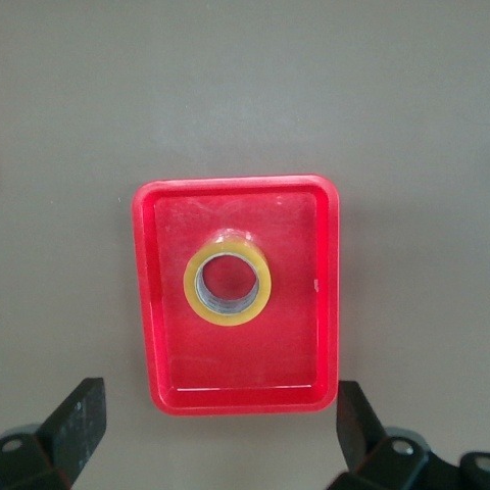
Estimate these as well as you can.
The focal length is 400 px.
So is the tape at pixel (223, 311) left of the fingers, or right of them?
left
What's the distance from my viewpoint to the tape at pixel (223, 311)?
approximately 20.7 in
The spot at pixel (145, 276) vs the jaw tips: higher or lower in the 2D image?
higher
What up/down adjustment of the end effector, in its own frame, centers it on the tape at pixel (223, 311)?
2.7 in down
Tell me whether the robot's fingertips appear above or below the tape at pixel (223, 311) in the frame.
below
